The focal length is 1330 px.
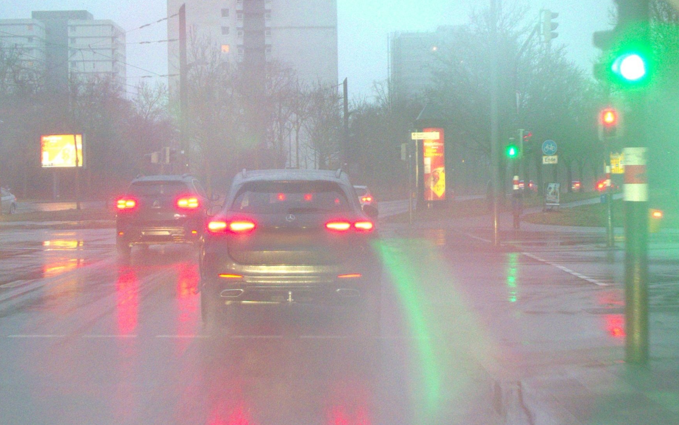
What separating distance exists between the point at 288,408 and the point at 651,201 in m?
4.04

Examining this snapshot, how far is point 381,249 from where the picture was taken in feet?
41.7

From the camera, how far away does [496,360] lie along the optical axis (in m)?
11.5

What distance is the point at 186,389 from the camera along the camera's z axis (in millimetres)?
12588

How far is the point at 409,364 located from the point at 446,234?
128 centimetres

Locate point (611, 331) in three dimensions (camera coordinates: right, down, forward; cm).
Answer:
(222, 96, 1088)

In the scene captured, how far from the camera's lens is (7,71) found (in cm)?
5780

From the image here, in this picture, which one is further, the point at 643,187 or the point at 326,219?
the point at 326,219

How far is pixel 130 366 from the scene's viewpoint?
12.6 meters

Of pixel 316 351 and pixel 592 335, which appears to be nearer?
pixel 592 335

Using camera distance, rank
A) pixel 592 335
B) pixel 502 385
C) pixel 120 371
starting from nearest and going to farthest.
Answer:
1. pixel 502 385
2. pixel 592 335
3. pixel 120 371

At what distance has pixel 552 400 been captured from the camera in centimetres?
1090

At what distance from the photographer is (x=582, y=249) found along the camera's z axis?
35.7ft

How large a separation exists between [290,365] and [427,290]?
147 cm

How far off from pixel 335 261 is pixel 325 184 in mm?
736

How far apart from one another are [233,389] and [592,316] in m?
3.63

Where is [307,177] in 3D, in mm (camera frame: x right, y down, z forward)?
(-299, -329, 12709)

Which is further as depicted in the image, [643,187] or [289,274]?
[289,274]

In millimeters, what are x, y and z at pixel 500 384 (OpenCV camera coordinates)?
(1284, 1362, 10634)

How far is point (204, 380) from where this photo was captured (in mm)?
12634

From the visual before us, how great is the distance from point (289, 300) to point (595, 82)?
3701 mm

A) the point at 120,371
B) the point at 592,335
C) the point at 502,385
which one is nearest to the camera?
the point at 502,385

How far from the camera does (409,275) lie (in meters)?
12.7
